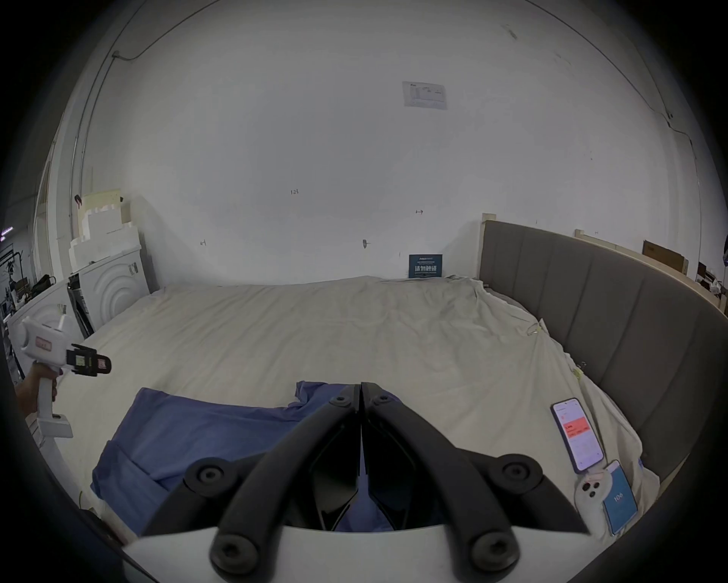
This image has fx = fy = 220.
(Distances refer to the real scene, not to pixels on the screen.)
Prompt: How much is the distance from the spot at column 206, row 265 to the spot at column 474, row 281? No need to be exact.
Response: 150 centimeters

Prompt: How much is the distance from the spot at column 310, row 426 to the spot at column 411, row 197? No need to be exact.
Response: 106 centimeters

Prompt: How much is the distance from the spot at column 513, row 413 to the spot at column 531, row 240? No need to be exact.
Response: 54 centimeters

